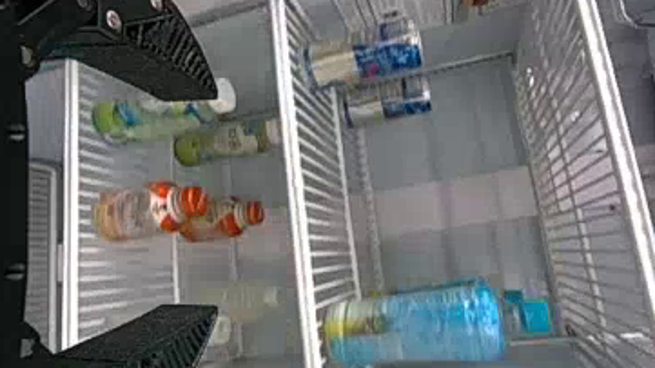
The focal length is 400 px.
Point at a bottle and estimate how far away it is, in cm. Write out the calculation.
Position in the image: (136, 213)
Edge pixels: (93, 219), (207, 199)
Size in the image = √((207 - 93)² + (219 - 199)²) = 116 px
Physical size ≈ 13.8 cm
Depth = focal length × physical size / size in the image = 400 × 13.8 / 116 = 47.6 cm
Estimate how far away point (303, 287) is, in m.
0.366
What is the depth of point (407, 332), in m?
0.362
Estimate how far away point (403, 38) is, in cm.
40.3
